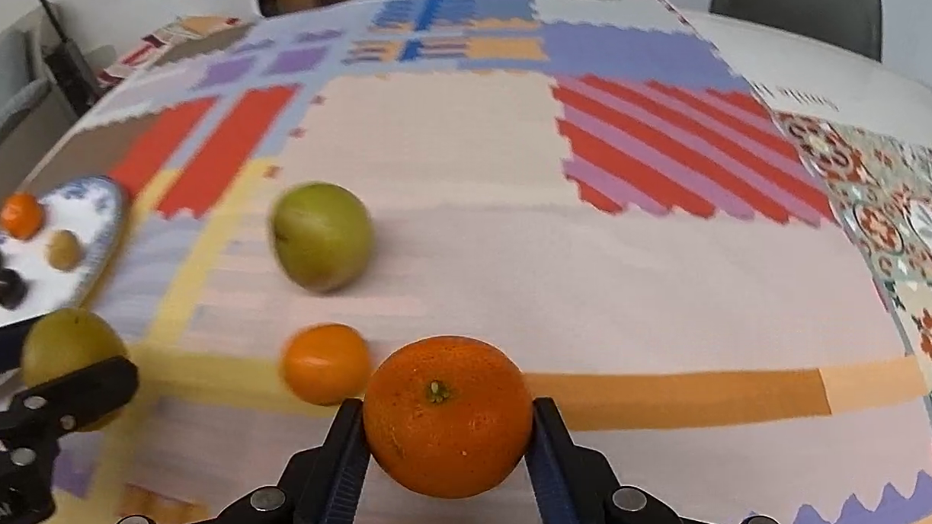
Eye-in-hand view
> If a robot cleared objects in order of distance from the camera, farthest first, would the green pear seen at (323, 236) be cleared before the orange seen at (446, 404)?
Yes
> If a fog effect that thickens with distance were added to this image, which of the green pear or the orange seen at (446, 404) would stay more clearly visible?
The orange
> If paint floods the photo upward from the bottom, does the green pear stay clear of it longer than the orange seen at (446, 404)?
Yes
